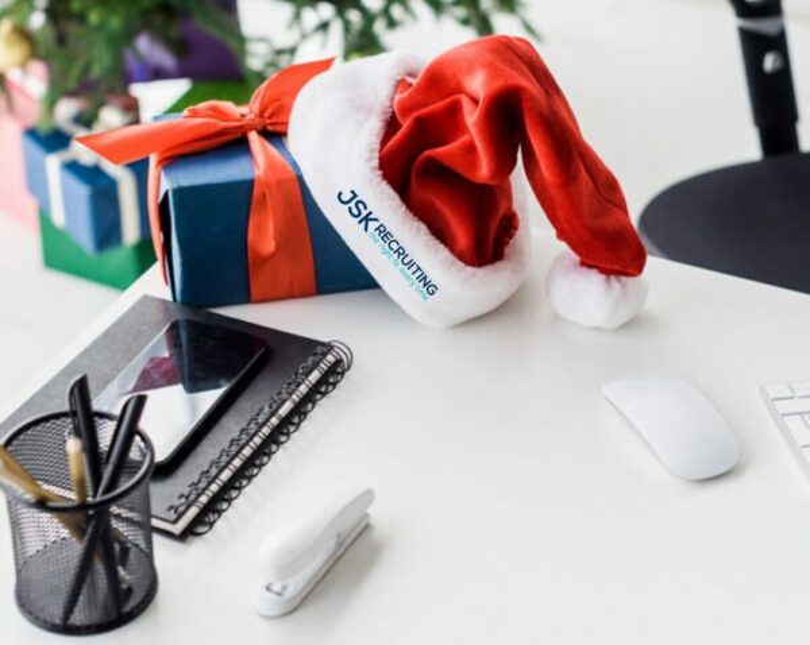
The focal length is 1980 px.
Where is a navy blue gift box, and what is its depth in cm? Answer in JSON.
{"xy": [226, 227], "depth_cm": 141.3}
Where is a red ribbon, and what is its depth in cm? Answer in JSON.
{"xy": [269, 185], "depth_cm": 139.9}
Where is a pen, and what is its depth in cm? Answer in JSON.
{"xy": [95, 479], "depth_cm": 116.6}
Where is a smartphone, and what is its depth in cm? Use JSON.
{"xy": [184, 382], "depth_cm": 134.3}
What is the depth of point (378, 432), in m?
1.335
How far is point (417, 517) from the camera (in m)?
1.264
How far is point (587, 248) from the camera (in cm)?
138.2
